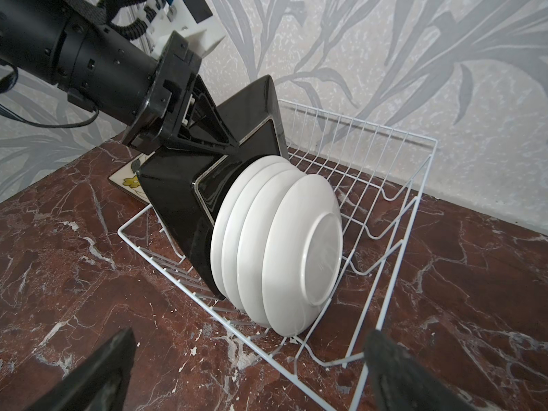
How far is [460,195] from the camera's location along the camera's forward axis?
0.552 m

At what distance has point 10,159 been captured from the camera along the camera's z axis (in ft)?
1.666

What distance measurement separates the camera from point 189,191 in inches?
8.53

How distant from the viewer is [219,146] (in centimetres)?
23.9

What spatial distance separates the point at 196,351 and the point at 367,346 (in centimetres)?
30.3

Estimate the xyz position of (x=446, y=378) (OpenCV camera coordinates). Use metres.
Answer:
(0.217, 0.207, 0.323)

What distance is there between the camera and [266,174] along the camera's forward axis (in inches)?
9.71

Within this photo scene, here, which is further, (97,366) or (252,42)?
(252,42)

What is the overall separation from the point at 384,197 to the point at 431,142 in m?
0.137

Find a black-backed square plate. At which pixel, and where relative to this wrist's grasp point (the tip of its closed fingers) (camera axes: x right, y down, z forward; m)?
[175, 206], offset (-0.086, -0.050, 0.127)

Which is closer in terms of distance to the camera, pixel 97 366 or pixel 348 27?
pixel 97 366

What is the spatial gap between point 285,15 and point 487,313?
2.012 ft

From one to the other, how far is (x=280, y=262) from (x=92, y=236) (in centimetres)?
42.7

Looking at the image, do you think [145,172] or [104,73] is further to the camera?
[145,172]

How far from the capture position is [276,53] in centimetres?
55.5

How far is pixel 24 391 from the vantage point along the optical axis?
0.269m

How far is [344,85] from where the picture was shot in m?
0.531

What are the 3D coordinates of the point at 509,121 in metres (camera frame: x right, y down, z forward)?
(0.393, -0.134, 0.446)
